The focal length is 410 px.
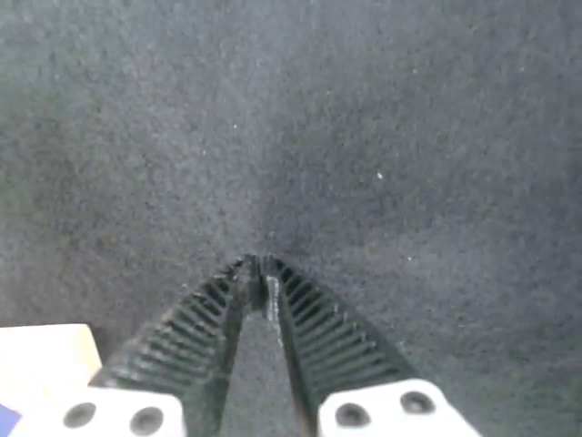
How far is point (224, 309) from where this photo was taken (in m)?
0.102

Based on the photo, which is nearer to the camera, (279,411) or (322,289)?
(322,289)

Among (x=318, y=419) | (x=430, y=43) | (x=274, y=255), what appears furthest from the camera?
(x=274, y=255)

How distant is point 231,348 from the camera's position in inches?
3.85

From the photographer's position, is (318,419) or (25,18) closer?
(318,419)

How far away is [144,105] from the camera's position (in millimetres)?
119

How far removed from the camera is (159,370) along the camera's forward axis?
0.275 feet

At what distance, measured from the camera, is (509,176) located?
0.118 meters

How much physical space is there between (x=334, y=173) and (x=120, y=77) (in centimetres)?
6.7

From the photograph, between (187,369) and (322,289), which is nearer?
(187,369)

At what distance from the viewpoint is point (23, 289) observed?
14.5 centimetres

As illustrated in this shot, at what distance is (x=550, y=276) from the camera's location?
12.7 centimetres

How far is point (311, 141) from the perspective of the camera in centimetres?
11.9

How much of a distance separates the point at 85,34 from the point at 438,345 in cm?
14.3

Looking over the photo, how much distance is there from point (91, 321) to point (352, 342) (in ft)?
0.334

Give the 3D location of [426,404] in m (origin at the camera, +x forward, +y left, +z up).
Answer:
(0.076, -0.026, -0.035)

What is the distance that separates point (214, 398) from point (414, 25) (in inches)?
3.99

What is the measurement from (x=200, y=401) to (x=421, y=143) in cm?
8.6

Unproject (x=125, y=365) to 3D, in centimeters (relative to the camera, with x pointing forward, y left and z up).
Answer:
(8.4, 3.3, -3.1)

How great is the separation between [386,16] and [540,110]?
0.049 m

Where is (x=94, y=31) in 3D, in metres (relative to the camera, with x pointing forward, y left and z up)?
(0.114, 0.053, 0.050)

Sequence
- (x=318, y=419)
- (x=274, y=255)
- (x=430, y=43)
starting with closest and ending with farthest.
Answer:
(x=318, y=419) < (x=430, y=43) < (x=274, y=255)

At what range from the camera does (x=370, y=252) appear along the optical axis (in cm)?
12.9
